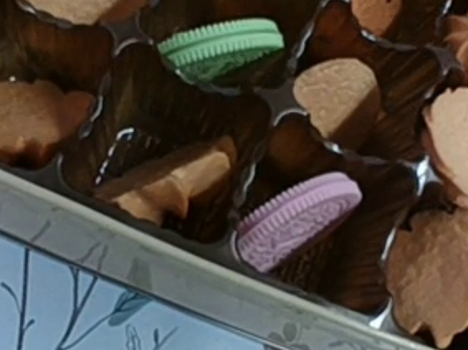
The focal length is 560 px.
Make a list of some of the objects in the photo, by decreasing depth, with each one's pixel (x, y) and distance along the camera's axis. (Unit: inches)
brown round cookie: [341, 98]; 6.7 in
green cookie: [205, 53]; 5.5 in
purple cookie: [303, 213]; 5.5 in
brown leaf-shaped cookie: [156, 189]; 5.3 in

